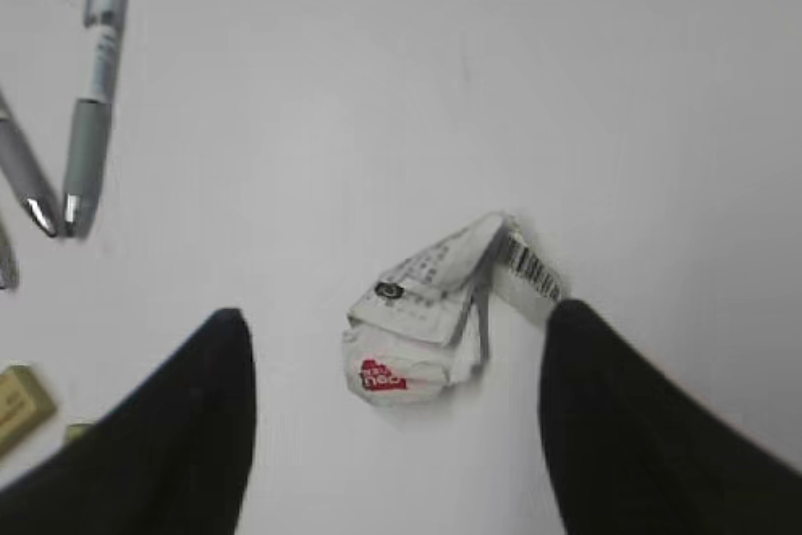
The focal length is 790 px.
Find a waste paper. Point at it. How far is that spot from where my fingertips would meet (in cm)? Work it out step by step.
Where the fingertips would meet: pixel (401, 369), depth ≈ 12.1 cm
Waste paper: pixel (438, 304), depth ≈ 26.6 cm
Forward = object depth - fingertip depth = 26.6 - 12.1 = 14.5 cm
Right of the fingertips ≈ 1.1 cm
Down from the fingertips ≈ 0.9 cm
Total distance = √(forward² + right² + down²) = √(14.5² + 1.1² + 0.9²) = 14.6 cm
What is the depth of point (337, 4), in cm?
31.2
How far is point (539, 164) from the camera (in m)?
0.288
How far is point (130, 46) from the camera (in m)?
0.317
